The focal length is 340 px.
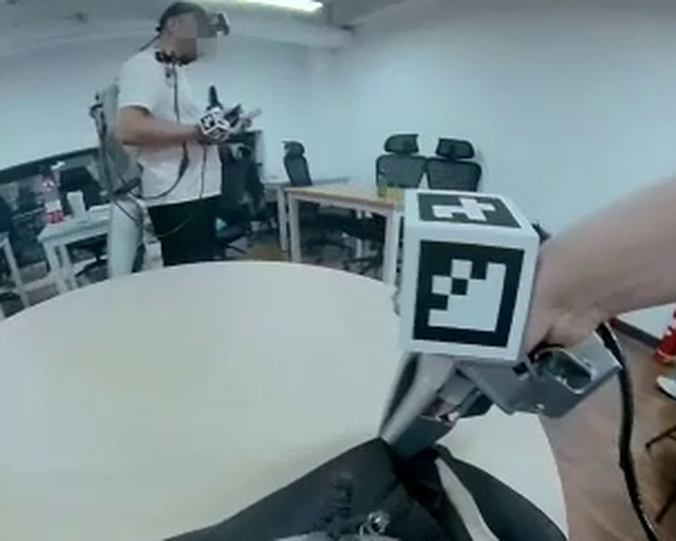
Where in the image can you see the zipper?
(374,528)

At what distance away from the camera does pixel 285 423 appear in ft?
1.03

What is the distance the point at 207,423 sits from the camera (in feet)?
1.01

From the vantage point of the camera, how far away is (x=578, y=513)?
2.670 feet

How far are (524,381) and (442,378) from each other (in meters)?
0.06

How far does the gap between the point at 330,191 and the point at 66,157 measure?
124.99 inches

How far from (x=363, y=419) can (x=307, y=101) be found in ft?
16.48

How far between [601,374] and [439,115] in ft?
11.94

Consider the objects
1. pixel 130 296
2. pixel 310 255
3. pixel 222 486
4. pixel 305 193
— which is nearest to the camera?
pixel 222 486

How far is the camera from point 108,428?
0.956 ft

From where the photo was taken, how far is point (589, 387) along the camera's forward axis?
17.8 centimetres

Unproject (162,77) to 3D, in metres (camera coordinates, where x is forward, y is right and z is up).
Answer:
(1.192, -0.641, 0.766)

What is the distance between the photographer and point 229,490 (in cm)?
23.1

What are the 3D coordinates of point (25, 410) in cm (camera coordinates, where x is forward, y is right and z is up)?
(30.6, -39.6, -14.6)

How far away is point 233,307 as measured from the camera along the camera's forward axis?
0.59 meters

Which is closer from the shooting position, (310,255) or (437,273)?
(437,273)

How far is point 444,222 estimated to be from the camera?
18.9cm

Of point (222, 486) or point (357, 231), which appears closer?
point (222, 486)
